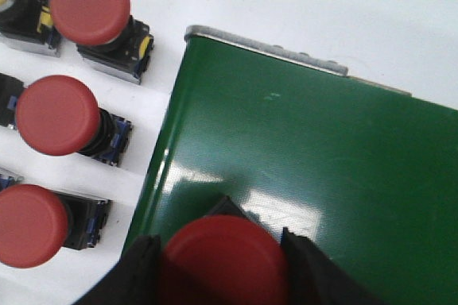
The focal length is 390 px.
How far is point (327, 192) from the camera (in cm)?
18.4
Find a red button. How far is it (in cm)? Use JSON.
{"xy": [25, 224], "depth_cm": 17.6}
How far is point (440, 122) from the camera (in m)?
0.185
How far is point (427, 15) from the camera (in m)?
0.261
